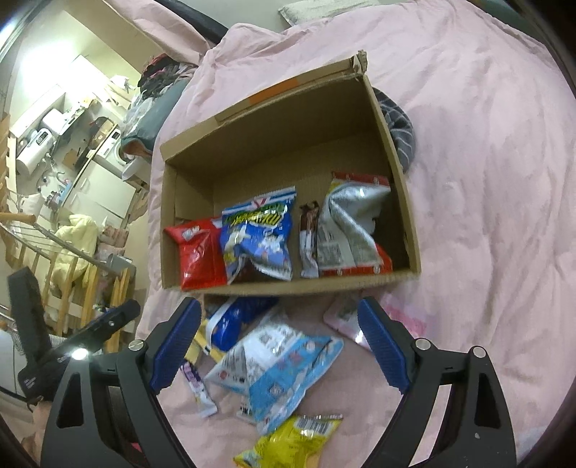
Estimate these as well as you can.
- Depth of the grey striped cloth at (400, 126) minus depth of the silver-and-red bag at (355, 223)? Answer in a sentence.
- The grey striped cloth at (400, 126) is 4.9 centimeters farther back.
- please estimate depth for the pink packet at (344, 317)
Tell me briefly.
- Maybe 21.3 centimeters.
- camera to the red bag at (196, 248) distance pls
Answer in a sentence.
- Its depth is about 25.5 centimeters.
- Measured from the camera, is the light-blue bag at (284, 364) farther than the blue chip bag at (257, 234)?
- no
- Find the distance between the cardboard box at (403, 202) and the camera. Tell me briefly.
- Looks like 14.4 centimeters.
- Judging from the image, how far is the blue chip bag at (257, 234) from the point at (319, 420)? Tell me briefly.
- Approximately 20.8 centimeters.
